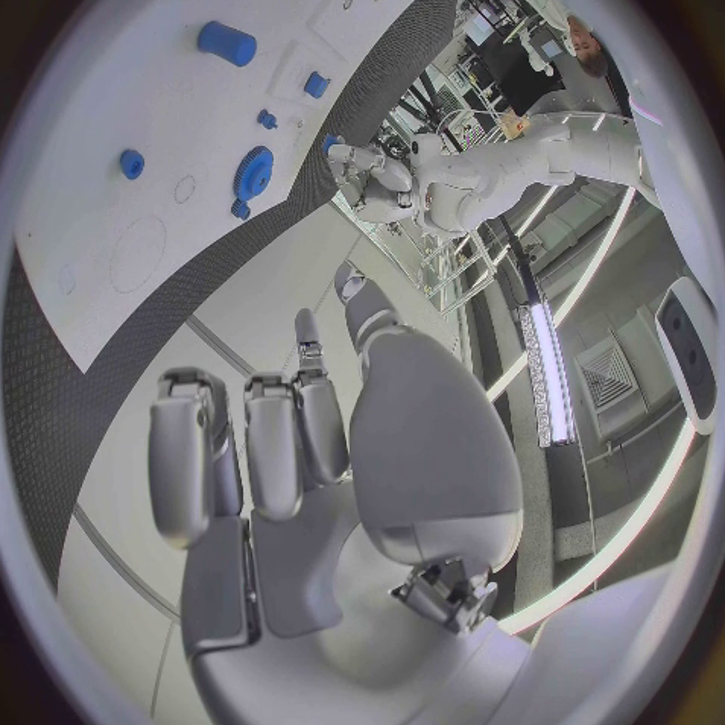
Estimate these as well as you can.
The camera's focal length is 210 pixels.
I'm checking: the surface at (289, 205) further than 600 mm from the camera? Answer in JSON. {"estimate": false}
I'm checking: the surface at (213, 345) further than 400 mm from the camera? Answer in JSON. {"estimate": true}
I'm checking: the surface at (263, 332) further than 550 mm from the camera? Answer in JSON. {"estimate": true}
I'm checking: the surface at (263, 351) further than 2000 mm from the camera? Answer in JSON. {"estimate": false}
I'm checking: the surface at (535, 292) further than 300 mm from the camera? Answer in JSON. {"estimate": true}
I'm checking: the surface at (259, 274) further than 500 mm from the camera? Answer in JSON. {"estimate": true}
